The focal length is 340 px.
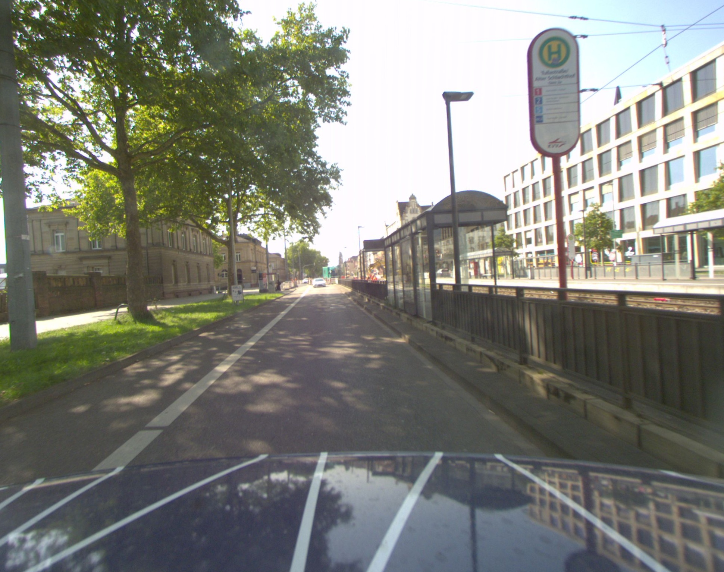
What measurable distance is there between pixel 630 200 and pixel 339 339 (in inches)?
1868

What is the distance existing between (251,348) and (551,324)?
20.7 ft

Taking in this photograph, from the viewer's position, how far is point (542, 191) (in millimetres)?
57484

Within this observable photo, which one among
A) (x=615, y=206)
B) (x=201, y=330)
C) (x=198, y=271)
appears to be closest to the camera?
(x=201, y=330)

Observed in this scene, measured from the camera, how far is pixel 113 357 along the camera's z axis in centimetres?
641

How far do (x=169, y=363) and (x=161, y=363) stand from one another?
16 cm

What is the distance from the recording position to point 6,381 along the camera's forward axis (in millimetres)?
5019

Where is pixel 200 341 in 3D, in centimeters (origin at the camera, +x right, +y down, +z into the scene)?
(-456, 154, 902)

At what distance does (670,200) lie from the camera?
38422 mm

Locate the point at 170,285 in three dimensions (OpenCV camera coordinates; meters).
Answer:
(-19.65, -0.05, 32.57)

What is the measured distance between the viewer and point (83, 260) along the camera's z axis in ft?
98.7

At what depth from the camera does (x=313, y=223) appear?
97.1ft

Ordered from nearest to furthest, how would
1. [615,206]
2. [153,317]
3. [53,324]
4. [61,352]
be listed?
[61,352]
[153,317]
[53,324]
[615,206]

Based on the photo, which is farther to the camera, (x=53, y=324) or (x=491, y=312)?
(x=53, y=324)

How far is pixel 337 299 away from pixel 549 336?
66.1ft

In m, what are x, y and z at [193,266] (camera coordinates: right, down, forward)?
(-20.47, -2.31, 38.76)

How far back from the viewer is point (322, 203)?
22.2 metres

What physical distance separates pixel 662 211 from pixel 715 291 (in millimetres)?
33200

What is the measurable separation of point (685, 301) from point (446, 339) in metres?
11.1

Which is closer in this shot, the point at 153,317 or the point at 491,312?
the point at 491,312

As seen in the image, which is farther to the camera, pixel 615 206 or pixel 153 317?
pixel 615 206

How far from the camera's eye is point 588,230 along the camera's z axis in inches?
1513

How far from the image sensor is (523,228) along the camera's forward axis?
63.4 meters
